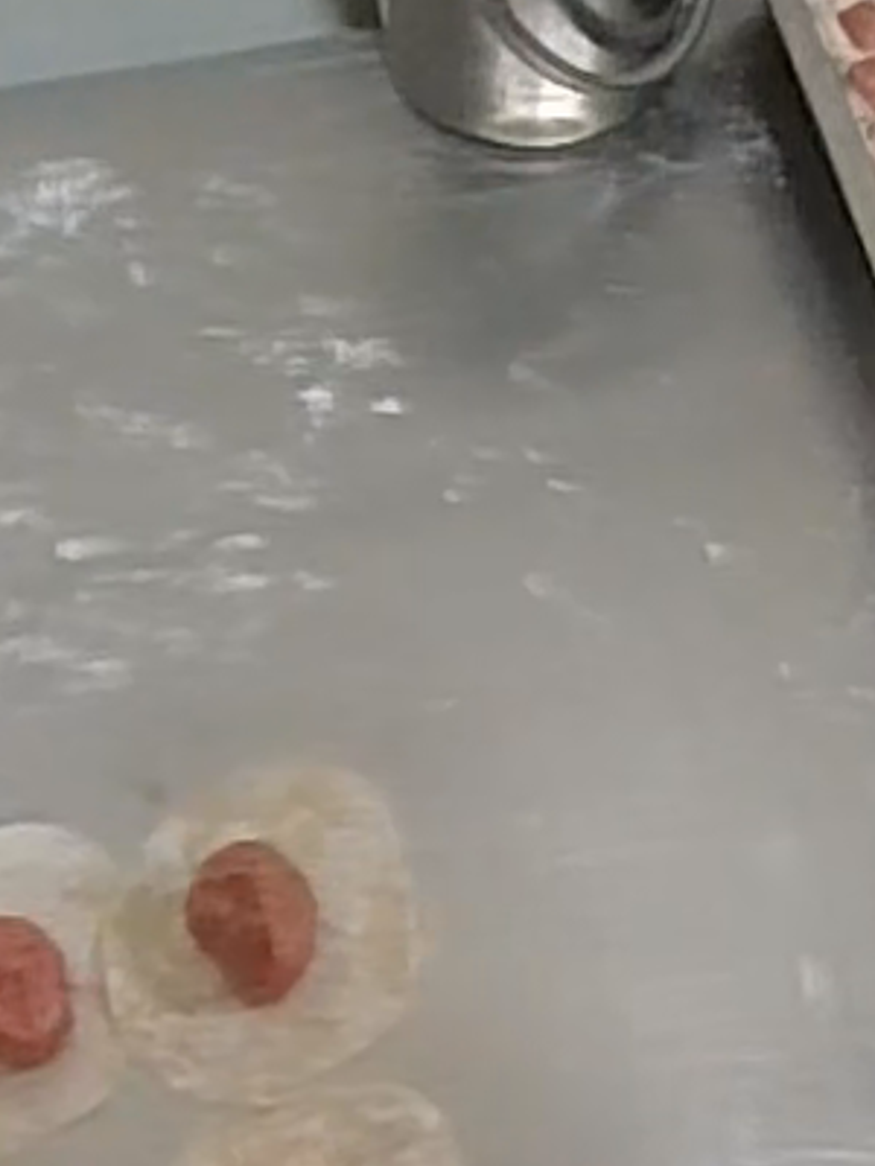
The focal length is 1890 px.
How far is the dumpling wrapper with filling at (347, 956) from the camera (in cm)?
49.9
